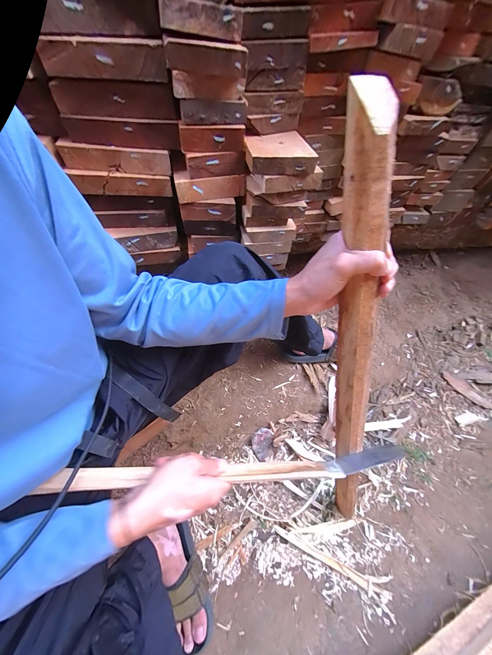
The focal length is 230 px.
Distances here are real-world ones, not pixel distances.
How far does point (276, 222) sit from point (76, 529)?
23.63 inches

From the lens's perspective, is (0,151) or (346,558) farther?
(346,558)

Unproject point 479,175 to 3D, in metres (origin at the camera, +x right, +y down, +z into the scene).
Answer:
(0.714, -0.466, 0.716)

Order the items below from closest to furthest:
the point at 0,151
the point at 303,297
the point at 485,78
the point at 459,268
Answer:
1. the point at 0,151
2. the point at 303,297
3. the point at 485,78
4. the point at 459,268

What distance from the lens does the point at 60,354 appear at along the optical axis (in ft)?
0.822

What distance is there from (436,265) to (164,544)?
1.364 m

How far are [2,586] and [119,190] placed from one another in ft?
1.951

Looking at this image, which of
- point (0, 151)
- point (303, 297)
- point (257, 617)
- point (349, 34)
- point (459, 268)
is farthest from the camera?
point (459, 268)

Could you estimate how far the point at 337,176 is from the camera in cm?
61.0

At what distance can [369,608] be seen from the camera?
461mm

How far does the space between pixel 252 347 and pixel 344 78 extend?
26.26 inches

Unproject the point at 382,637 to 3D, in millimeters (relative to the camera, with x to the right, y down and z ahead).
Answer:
(254, 575, 433)

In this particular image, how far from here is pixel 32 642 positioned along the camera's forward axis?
23.3 centimetres

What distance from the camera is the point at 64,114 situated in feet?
1.320

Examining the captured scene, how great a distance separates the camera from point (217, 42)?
34.8 centimetres

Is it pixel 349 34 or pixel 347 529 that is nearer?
pixel 349 34

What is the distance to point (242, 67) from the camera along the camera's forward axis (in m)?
0.360

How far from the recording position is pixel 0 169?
0.170 m

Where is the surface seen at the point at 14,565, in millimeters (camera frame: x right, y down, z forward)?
(-199, 205, 201)

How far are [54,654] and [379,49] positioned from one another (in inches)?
39.20

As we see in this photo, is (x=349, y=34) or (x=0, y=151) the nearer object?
(x=0, y=151)

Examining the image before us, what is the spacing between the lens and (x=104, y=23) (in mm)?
348

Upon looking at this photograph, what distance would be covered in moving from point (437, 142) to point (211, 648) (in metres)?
1.202
